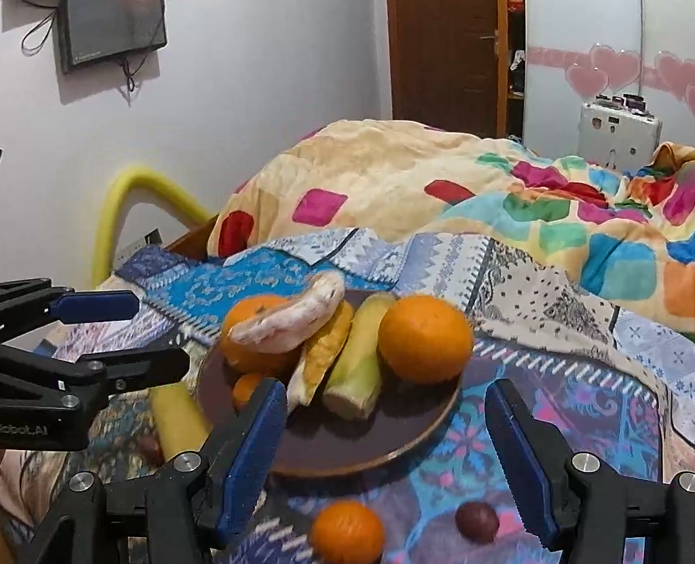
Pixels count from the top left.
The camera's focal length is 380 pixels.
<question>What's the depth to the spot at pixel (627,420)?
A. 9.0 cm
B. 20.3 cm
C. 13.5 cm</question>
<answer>B</answer>
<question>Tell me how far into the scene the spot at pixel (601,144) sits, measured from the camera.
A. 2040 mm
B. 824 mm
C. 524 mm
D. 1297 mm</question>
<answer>D</answer>
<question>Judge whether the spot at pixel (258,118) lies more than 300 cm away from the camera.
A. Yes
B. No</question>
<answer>B</answer>
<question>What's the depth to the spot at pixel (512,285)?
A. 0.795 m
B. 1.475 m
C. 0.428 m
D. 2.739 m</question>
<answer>C</answer>
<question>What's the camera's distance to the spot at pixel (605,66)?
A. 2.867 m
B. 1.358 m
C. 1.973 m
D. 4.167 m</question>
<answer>B</answer>
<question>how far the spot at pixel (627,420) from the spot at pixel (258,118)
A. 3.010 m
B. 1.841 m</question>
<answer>B</answer>
